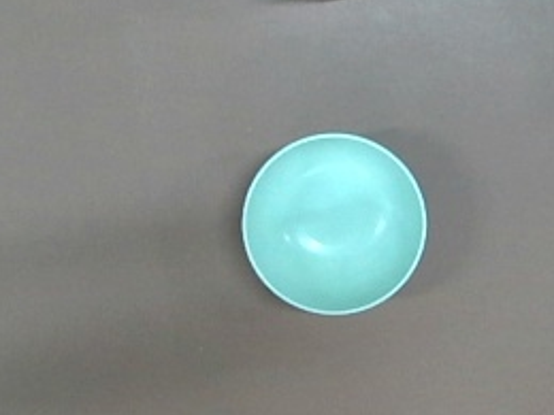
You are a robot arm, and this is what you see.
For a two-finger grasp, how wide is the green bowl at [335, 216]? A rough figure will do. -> 0.14 m
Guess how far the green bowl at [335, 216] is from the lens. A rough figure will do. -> 0.65 m
